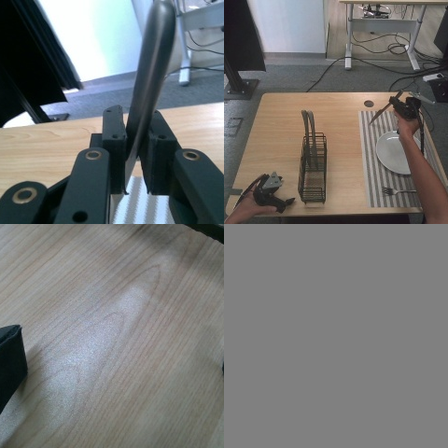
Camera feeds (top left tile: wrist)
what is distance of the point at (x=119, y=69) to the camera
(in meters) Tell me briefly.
The depth is 1.81 m.
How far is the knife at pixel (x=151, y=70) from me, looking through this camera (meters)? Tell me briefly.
Approximately 0.07 m.
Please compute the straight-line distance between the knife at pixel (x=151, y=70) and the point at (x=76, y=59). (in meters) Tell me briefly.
I get 1.93 m.
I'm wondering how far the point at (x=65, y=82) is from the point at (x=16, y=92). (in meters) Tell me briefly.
Roughly 0.65 m in a straight line.
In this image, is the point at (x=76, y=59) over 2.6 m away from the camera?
no
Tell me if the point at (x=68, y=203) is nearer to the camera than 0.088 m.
yes
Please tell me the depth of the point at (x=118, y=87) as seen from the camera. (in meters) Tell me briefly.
I'd say 1.81 m.
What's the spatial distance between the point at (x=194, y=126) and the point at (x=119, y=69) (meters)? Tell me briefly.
I get 1.57 m.
